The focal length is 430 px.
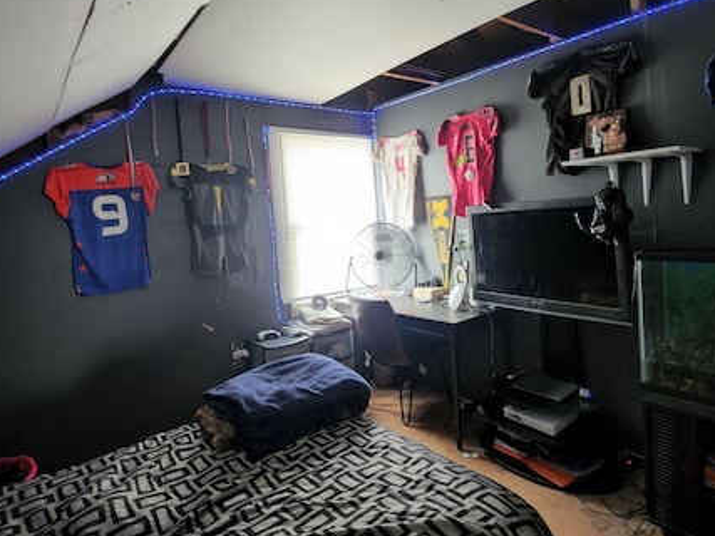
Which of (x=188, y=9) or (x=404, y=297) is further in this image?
(x=404, y=297)

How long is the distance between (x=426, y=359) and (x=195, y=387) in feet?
5.51

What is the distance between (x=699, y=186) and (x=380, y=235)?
6.60 ft

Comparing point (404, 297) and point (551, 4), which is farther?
point (404, 297)

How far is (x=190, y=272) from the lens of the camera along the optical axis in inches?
116

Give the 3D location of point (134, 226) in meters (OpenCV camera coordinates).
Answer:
(-1.39, -0.27, 2.69)

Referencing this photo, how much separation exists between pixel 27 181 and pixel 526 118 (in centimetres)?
294

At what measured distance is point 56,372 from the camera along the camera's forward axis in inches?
97.7

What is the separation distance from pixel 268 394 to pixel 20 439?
170cm

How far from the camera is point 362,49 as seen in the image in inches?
95.1

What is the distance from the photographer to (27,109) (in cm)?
164

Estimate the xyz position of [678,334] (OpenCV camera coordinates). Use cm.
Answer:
(137, 27, 183)

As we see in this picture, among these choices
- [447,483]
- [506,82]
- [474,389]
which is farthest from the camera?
[474,389]

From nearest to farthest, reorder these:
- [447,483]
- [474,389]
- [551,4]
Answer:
[447,483], [551,4], [474,389]

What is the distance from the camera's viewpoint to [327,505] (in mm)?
1303

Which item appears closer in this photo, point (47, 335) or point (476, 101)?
point (47, 335)

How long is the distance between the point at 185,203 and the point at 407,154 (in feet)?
5.62

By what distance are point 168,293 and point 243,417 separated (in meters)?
1.56

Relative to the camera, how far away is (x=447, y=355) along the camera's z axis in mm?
3284

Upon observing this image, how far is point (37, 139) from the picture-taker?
7.82 feet

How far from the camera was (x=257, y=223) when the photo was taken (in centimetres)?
323

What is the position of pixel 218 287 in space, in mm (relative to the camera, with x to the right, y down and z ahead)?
(-981, 121, 3059)

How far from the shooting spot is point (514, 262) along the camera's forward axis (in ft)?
8.22
